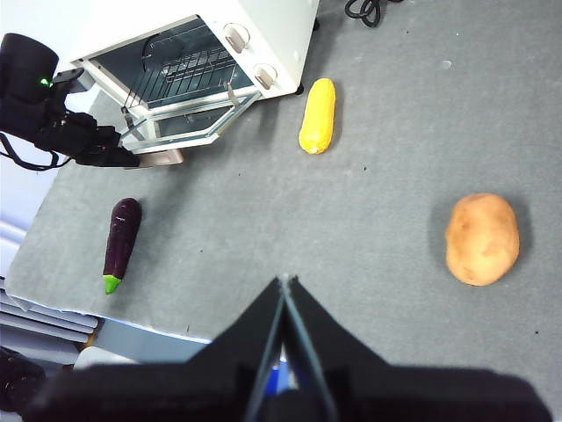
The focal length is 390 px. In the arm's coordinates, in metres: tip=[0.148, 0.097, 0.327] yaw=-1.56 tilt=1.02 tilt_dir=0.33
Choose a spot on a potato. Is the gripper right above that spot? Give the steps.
Potato: pixel (482, 238)
Where the gripper would land: (437, 403)
Offset right in the image: about 0.073 m
Offset up in the image: about 0.125 m
Image right, in the arm's axes = (cos(yaw), sin(yaw)) = (cos(-1.56), sin(-1.56)) = (0.011, -1.000)
Image up, in the arm's axes = (-sin(yaw), cos(yaw)) = (1.000, 0.011)
Move = offset right * image right + offset up * image up = 0.073 * (0.011, -1.000) + 0.125 * (1.000, 0.011) = (0.126, -0.072) m
New position = tip + move = (0.148, 0.097) + (0.126, -0.072) = (0.274, 0.025) m
Distance to move = sqrt(0.126^2 + (-0.072)^2) = 0.145 m
Lined up (within 0.02 m)? 0.145 >= 0.02, so no
